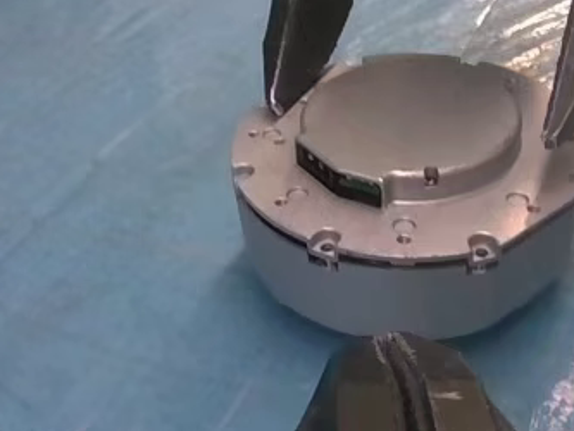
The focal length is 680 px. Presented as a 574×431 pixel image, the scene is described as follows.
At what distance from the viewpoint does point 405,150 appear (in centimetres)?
16.4

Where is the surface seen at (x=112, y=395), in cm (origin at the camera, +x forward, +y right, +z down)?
(18.4, -4.8, 5.0)

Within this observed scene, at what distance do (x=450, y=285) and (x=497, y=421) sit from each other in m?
0.084

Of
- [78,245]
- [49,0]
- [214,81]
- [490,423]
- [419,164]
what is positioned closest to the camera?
[490,423]

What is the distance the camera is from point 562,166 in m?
0.165

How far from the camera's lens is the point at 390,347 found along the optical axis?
0.284ft

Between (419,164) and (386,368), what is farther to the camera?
(419,164)

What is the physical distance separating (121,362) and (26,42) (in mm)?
261

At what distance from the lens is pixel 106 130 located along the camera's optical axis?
301 mm

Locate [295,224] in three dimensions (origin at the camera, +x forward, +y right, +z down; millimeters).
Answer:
(162, 2, 3)

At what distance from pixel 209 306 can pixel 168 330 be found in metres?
0.014

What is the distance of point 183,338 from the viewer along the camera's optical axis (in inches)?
7.71

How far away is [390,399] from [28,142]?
0.872ft

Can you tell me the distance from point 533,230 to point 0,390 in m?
0.152

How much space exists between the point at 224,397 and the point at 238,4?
0.879ft

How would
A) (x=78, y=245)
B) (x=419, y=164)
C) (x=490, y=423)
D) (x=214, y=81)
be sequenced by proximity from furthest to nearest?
(x=214, y=81)
(x=78, y=245)
(x=419, y=164)
(x=490, y=423)

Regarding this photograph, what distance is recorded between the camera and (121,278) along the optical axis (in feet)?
0.726

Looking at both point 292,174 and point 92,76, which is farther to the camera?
point 92,76

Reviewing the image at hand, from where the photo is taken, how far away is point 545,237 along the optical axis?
158 millimetres

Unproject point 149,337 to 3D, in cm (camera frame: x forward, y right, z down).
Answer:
(19.9, -4.1, 3.7)

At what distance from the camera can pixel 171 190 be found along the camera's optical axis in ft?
0.838

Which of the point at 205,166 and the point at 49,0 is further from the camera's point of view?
the point at 49,0

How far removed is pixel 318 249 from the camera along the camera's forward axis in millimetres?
155
